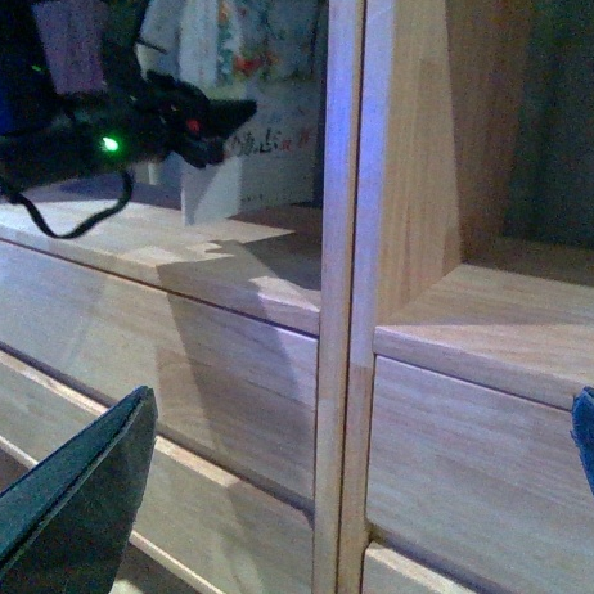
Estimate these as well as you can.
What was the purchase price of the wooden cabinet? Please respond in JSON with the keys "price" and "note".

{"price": null, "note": "The price of the wooden cabinet cannot be determined from the photo."}

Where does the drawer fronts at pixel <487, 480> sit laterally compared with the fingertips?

Right: 0.099 metres.

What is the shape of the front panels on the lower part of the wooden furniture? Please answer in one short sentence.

The front panels are rectangular.

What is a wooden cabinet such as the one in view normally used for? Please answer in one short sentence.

It is normally used for storing and displaying household items.

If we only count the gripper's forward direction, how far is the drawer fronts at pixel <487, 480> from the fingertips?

0.145 metres.

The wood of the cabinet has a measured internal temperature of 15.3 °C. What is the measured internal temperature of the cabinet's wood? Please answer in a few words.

15.3 °C

